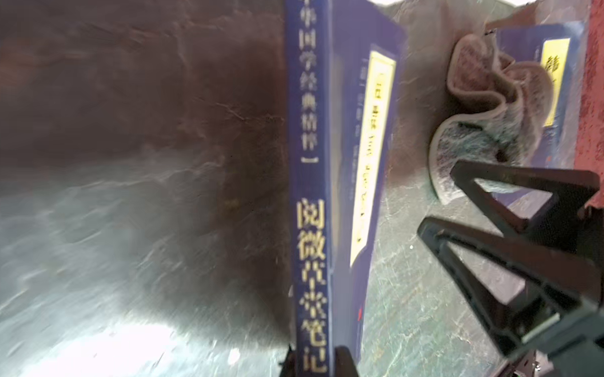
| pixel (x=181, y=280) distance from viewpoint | 172 millimeters |
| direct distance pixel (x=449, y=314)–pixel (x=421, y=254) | 95 millimeters |
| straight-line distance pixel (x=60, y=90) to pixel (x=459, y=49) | 295 millimeters |
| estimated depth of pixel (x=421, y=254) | 305 millimeters |
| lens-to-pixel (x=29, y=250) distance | 134 millimeters |
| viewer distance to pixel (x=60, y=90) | 132 millimeters |
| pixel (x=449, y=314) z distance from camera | 353 millimeters |
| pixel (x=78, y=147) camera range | 138 millimeters |
